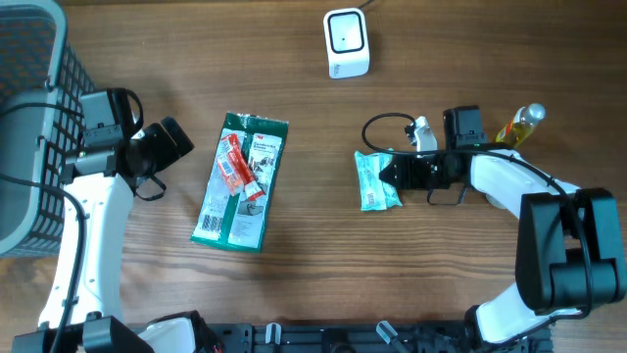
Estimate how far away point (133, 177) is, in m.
0.570
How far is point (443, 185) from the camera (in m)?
0.865
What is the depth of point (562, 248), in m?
0.463
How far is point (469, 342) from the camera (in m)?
0.708
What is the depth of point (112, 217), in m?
0.497
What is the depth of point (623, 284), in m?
0.459
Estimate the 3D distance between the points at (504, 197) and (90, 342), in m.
0.500
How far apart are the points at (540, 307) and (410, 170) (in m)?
0.376
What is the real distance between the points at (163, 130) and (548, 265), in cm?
56.7
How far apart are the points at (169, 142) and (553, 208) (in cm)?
54.4
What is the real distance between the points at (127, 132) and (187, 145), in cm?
12.0
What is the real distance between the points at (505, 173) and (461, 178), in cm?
12.7
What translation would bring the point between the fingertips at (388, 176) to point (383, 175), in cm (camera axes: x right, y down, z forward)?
-1.3, -0.2, -2.1
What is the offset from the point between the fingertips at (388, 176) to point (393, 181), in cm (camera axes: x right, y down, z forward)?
0.1, 1.1, -5.1
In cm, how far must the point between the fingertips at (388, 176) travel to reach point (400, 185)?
8.0
